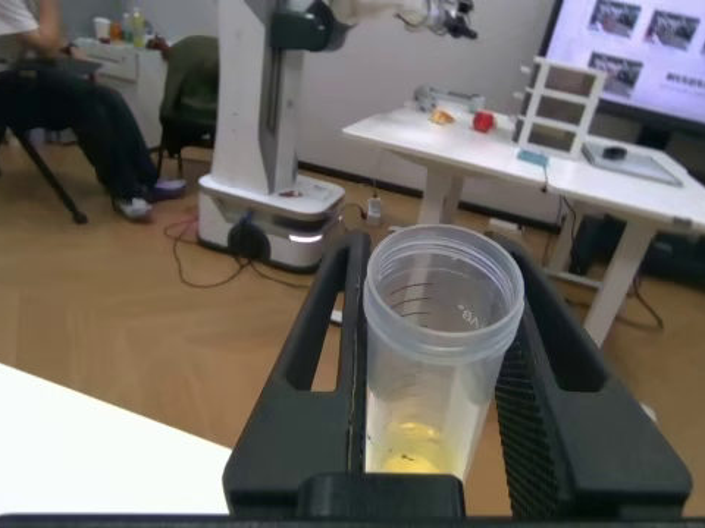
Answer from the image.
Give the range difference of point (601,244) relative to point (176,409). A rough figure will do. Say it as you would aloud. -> one hundred twenty-four centimetres
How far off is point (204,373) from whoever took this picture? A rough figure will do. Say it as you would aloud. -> one hundred forty-six centimetres
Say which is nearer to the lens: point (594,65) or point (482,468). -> point (482,468)
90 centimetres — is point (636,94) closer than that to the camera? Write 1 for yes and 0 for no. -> 0
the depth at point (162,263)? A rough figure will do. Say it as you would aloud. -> one hundred ninety-nine centimetres
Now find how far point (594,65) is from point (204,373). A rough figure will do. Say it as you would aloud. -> two hundred twenty-one centimetres
